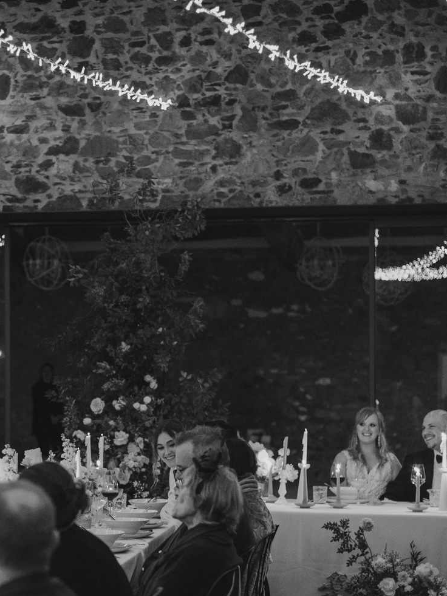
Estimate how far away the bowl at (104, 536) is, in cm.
607.4
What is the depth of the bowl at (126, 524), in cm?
652.3
